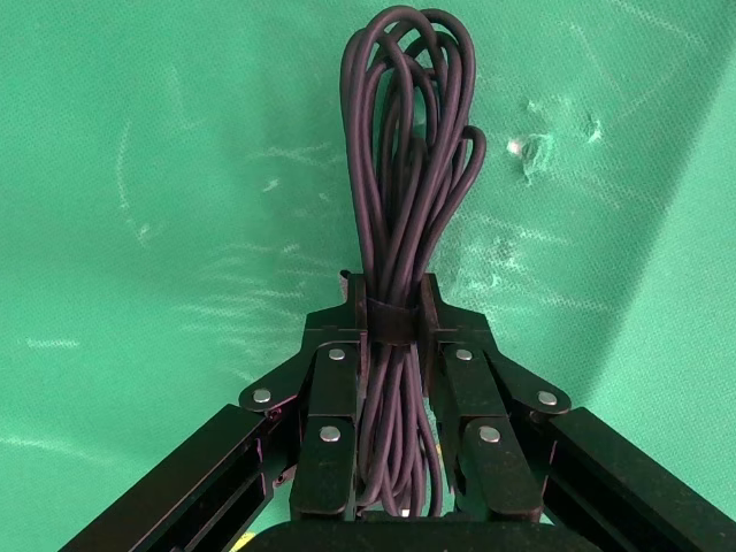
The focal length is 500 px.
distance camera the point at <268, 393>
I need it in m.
around 0.109 metres
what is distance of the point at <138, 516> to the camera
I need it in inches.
around 3.0 inches
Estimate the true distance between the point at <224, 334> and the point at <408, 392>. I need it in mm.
around 68 millimetres
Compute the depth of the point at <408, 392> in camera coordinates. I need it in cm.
around 15.7 centimetres
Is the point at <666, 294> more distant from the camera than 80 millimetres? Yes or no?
yes
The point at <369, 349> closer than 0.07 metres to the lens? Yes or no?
no
